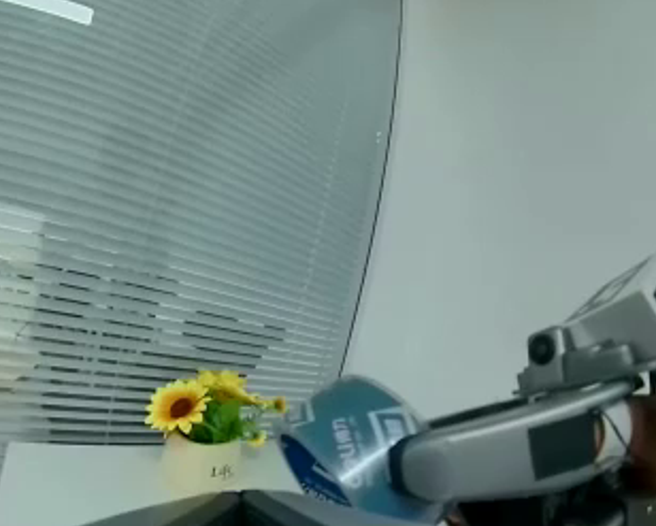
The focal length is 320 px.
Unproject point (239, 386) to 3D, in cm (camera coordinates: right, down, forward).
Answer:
(-13.9, 20.3, 48.8)

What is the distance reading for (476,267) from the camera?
70.7 centimetres

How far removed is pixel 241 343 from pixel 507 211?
62.6 centimetres

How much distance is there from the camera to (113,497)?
0.875 ft

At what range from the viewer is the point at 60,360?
0.352m

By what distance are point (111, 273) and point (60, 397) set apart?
21.8 cm

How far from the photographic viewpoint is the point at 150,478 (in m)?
0.334

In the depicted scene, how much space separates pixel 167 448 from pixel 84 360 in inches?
7.60

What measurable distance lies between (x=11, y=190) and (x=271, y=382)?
1.954ft

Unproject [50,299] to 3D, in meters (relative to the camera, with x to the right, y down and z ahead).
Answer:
(-0.394, 0.039, 0.348)

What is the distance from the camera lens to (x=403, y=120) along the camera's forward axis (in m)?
0.882

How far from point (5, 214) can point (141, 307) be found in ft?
0.839

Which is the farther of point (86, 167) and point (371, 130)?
point (371, 130)

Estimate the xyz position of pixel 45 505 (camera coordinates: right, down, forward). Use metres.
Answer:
(-0.296, 0.267, 0.197)

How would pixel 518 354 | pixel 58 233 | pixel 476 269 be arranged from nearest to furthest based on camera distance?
pixel 58 233 < pixel 518 354 < pixel 476 269

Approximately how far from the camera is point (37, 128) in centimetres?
33.4

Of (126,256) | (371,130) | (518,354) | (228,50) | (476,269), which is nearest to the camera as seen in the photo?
(126,256)

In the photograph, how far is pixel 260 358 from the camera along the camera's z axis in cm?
62.6

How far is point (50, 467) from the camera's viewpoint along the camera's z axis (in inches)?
10.21

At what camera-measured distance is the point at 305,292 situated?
0.705 meters

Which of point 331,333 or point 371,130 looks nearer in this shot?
point 331,333

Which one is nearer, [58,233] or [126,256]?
[58,233]

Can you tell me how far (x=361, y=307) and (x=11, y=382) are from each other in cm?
74.1
